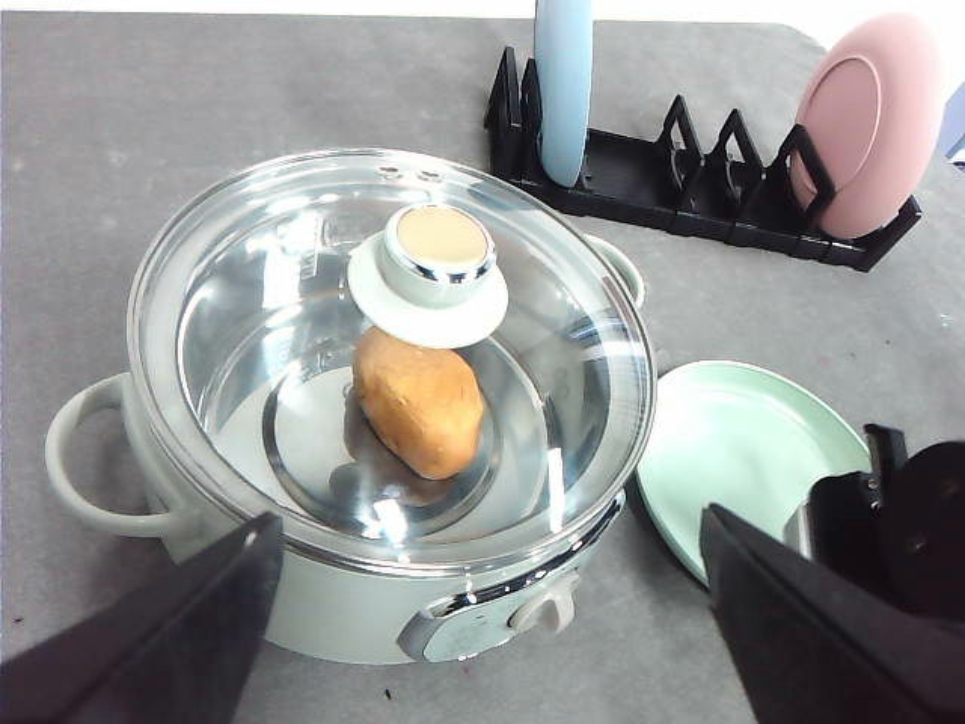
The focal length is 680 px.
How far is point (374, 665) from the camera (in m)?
0.36
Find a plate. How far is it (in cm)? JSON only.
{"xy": [742, 438], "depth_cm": 53.4}
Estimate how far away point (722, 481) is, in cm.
50.3
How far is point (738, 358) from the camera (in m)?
0.59
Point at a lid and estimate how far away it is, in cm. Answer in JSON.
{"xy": [249, 317], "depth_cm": 36.7}
